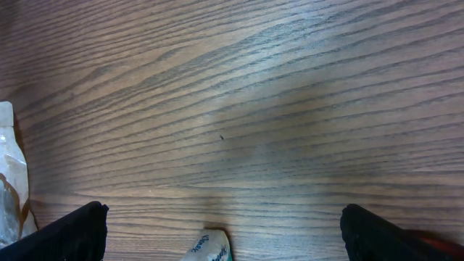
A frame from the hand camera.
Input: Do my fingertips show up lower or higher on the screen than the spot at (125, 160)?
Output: Lower.
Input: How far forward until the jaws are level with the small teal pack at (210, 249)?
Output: Approximately 6.2 centimetres.
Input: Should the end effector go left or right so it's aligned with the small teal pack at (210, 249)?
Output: Left.
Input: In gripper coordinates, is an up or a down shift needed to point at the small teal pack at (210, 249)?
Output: Down.
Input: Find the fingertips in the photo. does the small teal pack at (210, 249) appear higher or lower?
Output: Lower.
